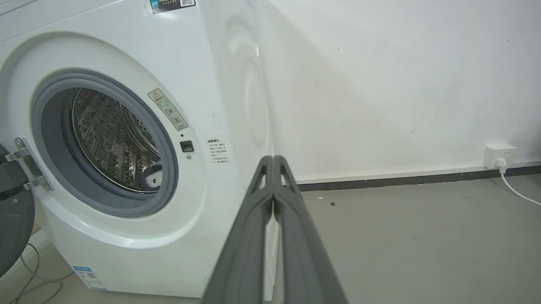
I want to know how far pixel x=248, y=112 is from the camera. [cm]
roughly 48.7 centimeters
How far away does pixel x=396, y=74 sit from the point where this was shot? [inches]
roughly 29.7 inches
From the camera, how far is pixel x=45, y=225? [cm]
roughly 53.5 centimeters
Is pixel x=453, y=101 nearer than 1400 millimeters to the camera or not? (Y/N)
Y
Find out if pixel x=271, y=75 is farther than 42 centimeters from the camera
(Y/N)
Y
